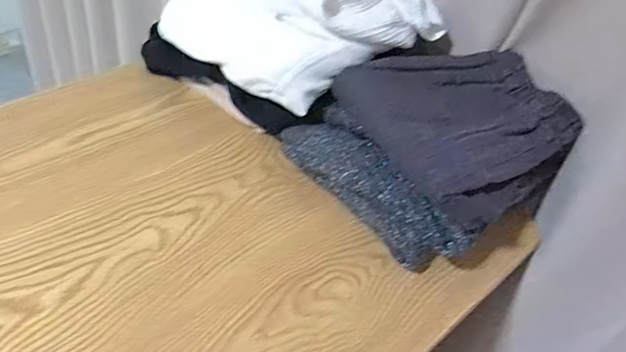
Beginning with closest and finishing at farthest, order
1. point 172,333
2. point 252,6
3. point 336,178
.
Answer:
point 172,333, point 336,178, point 252,6

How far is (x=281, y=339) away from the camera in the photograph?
487mm

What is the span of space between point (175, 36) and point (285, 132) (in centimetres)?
21.0

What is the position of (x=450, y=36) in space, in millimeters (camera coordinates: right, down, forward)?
(176, -184, 675)

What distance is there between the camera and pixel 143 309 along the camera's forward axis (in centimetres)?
47.2

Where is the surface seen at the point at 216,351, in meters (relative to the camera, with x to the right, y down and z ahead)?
(-0.092, 0.166, 0.462)

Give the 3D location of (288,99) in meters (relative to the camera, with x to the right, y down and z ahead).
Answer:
(-0.032, -0.096, 0.617)

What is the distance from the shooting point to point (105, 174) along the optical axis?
1.939 ft

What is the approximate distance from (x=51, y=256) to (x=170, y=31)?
0.35 meters

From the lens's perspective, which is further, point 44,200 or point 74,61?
point 74,61

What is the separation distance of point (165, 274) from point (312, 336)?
162 mm

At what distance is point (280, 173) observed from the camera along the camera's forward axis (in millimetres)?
648

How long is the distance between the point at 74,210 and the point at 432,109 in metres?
0.44

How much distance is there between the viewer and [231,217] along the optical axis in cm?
57.9

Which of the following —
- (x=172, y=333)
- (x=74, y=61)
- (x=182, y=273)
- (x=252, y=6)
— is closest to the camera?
(x=172, y=333)

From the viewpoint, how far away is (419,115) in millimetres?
606

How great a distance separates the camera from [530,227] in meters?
0.65

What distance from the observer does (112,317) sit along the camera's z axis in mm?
460

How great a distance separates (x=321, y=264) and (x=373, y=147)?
0.500 feet

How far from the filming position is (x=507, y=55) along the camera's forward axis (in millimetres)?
625

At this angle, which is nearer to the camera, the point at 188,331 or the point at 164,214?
the point at 188,331

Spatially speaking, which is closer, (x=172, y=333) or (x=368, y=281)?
(x=172, y=333)

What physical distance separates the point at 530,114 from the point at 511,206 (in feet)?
0.35
